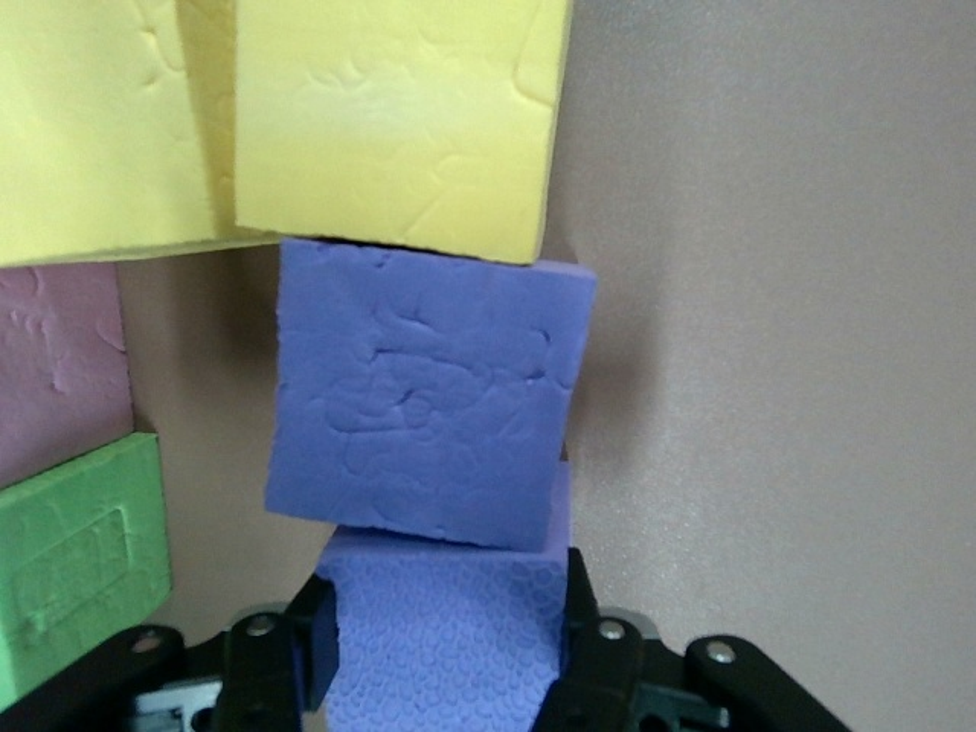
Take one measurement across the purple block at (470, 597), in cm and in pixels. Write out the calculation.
Physical span ≈ 5.1 cm
Edge pixels: (337, 597), (563, 597)
Apparent span = 563 - 337 = 226 px
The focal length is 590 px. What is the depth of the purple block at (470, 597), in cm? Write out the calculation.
Distance = focal length * physical span / apparent span = 590 * 5.1 / 226 = 13.3 cm
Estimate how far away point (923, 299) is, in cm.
15.9
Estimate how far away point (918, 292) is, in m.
0.158
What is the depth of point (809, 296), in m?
0.161
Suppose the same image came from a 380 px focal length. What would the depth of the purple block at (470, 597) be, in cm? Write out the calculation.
Distance = focal length * physical span / apparent span = 380 * 5.1 / 226 = 8.6 cm
